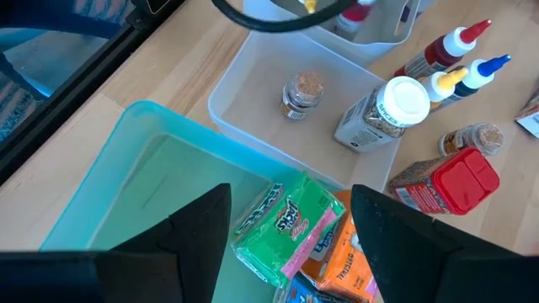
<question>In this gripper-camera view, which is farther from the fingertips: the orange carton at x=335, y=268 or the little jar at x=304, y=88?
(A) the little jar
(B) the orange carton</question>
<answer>A</answer>
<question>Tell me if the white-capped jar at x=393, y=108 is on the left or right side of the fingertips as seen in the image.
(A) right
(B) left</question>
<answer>A</answer>
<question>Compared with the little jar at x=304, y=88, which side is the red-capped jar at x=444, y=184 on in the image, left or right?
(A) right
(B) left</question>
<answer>A</answer>
